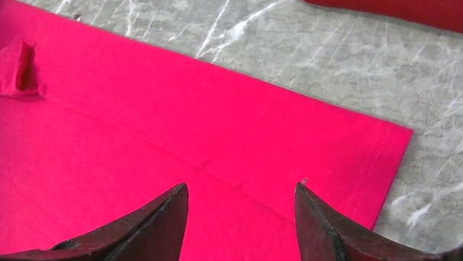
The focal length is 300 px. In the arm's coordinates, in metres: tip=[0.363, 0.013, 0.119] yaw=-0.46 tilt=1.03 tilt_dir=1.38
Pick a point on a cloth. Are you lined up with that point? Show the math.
Cloth: pixel (130, 119)
Spot straight below the gripper: (298, 188)
Error right in the picture ≈ -0.183 m
Error up in the picture ≈ 0.072 m
Picture right, in the arm's axes = (cos(yaw), sin(yaw)) = (cos(-0.46), sin(-0.46)) = (0.896, -0.444)
Picture up, in the arm's axes = (-sin(yaw), cos(yaw)) = (0.444, 0.896)
Move = error right × picture right + error up × picture up = -0.183 × (0.896, -0.444) + 0.072 × (0.444, 0.896) = (-0.132, 0.146) m
Target = tip + move = (0.363, 0.013) + (-0.132, 0.146) = (0.231, 0.159) m
Distance to move = √((-0.132)² + 0.146²) = 0.197 m
Lined up (within 0.02 m)? 0.197 ≥ 0.02, so no
